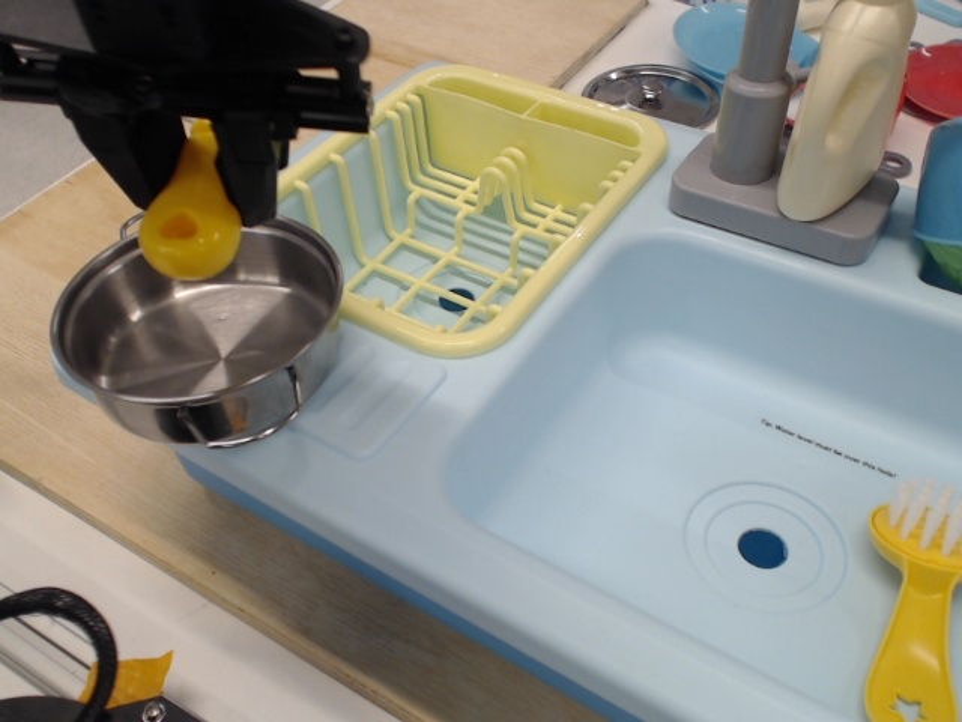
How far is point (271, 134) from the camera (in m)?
0.24
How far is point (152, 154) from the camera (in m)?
0.26
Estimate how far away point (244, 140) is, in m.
0.24
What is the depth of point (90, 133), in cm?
24.0
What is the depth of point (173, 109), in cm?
24.2
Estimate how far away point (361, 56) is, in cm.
22.2
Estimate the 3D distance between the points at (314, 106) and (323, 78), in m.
0.009
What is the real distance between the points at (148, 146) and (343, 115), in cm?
6.2
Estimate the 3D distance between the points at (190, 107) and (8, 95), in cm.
4.9
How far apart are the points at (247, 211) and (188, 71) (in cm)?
4.3
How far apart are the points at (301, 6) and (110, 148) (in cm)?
6.5
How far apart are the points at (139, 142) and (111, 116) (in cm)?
1.9
